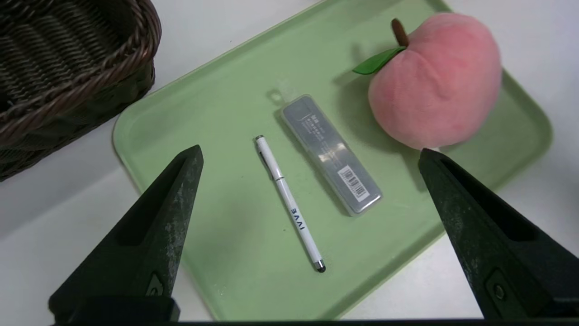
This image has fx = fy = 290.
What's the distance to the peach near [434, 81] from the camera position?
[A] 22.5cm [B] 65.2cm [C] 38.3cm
A
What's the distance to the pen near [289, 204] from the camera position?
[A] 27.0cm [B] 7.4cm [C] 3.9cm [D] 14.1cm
A
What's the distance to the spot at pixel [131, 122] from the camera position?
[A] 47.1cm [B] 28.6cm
B
